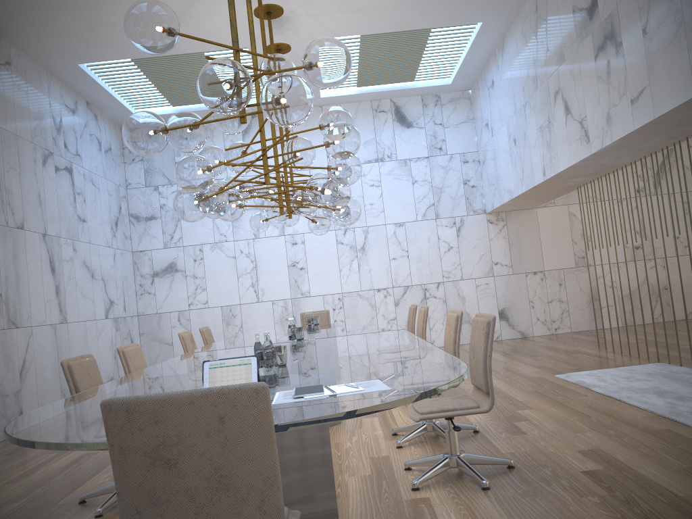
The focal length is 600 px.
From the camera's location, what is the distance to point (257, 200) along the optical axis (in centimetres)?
613

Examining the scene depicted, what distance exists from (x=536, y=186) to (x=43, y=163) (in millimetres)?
7103

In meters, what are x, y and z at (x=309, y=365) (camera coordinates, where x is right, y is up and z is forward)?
(-0.21, -0.61, 3.44)

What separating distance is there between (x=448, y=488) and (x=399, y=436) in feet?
4.67

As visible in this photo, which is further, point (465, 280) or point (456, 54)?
point (465, 280)

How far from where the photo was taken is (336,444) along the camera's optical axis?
4.95m

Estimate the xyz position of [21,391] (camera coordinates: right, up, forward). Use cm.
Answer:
(-394, -160, 726)

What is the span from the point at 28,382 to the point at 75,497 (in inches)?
149

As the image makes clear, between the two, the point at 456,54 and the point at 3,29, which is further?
the point at 456,54

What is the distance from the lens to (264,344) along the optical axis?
3.56 metres

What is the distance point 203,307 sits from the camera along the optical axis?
11682 mm

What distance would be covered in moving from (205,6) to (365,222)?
539 centimetres

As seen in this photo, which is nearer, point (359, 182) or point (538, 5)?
point (538, 5)

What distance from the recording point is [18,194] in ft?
25.3

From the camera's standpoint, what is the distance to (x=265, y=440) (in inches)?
70.3

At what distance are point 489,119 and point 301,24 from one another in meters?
4.19

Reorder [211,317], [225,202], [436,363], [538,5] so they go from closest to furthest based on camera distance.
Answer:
[436,363], [225,202], [538,5], [211,317]

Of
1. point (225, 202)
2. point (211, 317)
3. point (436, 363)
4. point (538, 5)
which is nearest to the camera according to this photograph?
point (436, 363)

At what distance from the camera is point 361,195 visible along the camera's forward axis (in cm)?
1184

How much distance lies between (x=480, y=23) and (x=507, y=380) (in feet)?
17.5

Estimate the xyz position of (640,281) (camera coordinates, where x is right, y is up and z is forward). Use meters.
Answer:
(5.79, -0.43, 11.78)

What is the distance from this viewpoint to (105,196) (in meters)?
10.6

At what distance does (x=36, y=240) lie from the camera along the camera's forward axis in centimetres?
804
